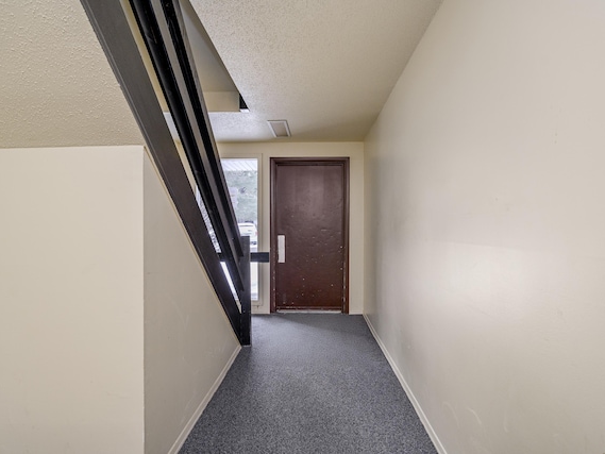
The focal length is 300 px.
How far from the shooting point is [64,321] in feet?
3.92

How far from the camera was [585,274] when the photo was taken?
671 mm

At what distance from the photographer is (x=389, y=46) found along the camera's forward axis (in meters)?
1.70

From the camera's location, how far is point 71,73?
34.8 inches

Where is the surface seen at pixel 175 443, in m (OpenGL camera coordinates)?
(-0.61, -1.05, -1.44)

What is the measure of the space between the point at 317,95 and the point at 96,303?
198cm

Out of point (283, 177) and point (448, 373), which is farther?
point (283, 177)

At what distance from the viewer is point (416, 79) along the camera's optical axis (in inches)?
68.5

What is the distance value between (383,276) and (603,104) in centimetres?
212

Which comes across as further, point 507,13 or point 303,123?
point 303,123

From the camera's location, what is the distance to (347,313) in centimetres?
376

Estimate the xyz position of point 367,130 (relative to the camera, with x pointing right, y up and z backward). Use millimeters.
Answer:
(700, 1044, -3210)

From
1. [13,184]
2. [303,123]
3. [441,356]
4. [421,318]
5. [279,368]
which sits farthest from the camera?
[303,123]

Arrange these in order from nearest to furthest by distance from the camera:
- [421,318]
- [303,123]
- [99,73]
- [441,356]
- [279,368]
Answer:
[99,73]
[441,356]
[421,318]
[279,368]
[303,123]

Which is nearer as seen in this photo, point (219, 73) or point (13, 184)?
point (13, 184)

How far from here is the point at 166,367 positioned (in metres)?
1.36

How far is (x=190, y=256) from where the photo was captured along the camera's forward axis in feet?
5.32

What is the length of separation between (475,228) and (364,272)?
8.56 ft

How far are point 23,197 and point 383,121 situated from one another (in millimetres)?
2416

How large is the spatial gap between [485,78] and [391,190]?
1.30 metres

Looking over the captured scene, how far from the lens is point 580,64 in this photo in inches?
26.7

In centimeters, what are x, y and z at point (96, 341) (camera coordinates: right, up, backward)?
(-82, -46, -119)

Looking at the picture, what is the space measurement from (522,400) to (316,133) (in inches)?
116
